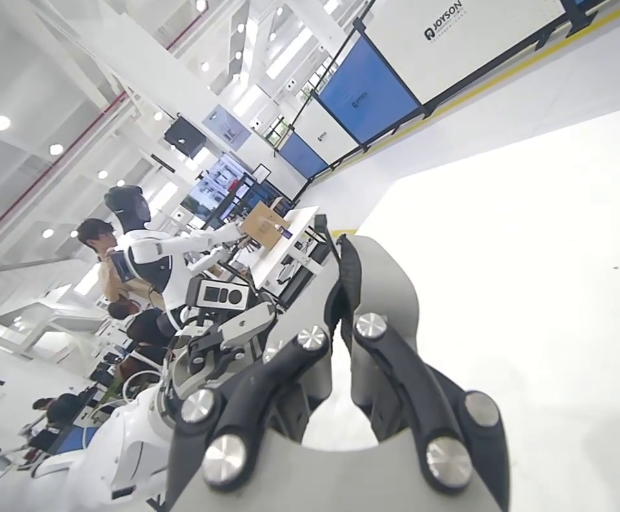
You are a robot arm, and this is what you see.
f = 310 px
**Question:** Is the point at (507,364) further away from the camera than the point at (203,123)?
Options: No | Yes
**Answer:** No

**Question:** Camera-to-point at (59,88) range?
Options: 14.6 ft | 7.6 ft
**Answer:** 14.6 ft

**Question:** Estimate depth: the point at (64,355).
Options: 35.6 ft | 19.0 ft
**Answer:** 19.0 ft

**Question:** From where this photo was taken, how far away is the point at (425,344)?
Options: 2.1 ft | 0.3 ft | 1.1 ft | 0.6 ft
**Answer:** 1.1 ft

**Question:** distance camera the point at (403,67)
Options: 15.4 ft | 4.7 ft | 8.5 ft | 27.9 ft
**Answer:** 8.5 ft

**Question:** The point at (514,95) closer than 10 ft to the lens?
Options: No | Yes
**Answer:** Yes

